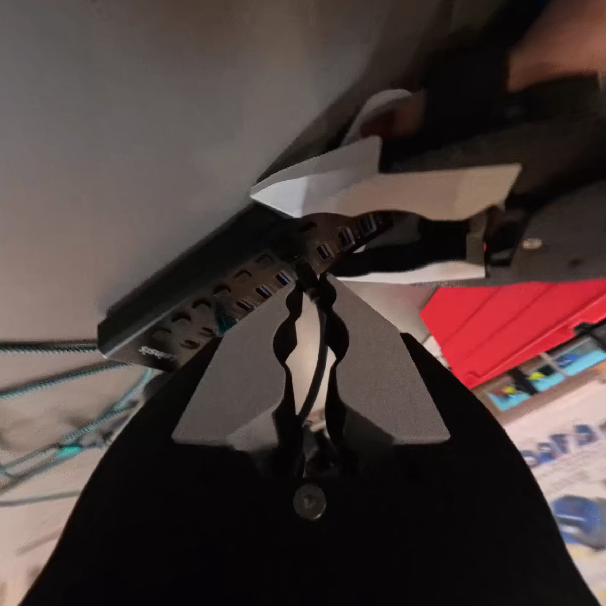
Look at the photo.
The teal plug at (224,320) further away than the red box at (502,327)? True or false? false
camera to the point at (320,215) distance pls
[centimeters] About 13.3 centimeters from the camera.
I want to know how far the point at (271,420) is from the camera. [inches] Looks like 2.7 inches.
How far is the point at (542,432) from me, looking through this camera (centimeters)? Depth: 41.4 centimeters.
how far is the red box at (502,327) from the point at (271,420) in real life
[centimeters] I'd say 25.6 centimeters.
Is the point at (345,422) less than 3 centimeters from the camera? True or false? false
